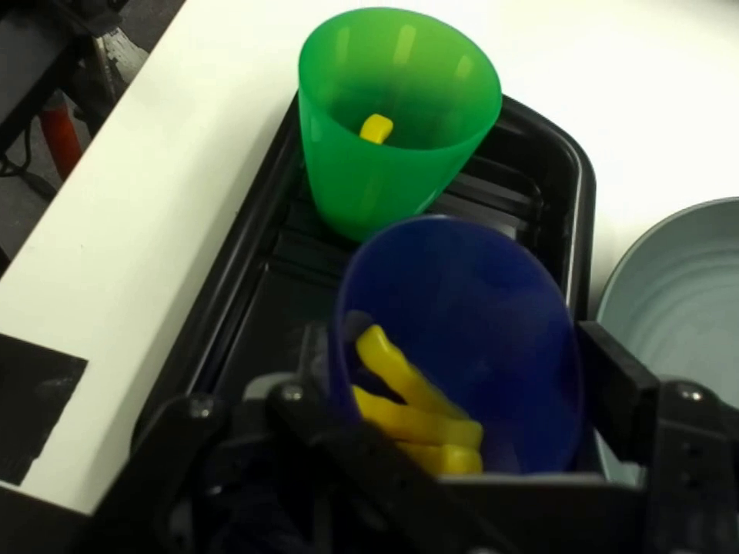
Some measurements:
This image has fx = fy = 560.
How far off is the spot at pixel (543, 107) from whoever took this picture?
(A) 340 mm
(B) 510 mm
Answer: A
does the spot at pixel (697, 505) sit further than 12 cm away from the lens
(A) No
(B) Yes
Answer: A
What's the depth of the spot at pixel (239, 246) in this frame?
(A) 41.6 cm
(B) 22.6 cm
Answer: B
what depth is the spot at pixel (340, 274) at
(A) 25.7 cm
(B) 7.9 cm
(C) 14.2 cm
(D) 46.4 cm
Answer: A
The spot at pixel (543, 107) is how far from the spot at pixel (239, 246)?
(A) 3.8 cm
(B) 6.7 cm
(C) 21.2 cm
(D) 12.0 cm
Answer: C
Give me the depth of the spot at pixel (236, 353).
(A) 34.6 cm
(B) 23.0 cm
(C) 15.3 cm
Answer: B
